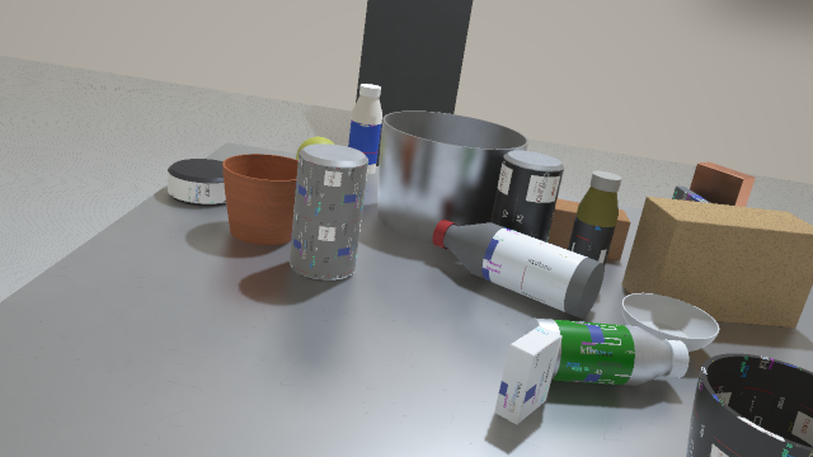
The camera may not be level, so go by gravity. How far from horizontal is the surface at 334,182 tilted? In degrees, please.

90 deg

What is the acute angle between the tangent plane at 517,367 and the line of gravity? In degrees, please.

0 deg

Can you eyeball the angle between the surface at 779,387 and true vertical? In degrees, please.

6 deg

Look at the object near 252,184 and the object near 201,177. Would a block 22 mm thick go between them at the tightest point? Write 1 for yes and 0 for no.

1

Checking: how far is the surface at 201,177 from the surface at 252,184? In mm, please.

132 mm

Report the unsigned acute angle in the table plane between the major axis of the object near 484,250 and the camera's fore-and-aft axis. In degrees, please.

57 deg

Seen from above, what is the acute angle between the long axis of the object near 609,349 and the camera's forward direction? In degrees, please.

81 deg

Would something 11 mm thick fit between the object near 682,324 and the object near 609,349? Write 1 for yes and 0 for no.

1

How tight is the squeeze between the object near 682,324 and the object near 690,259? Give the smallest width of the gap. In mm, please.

13 mm

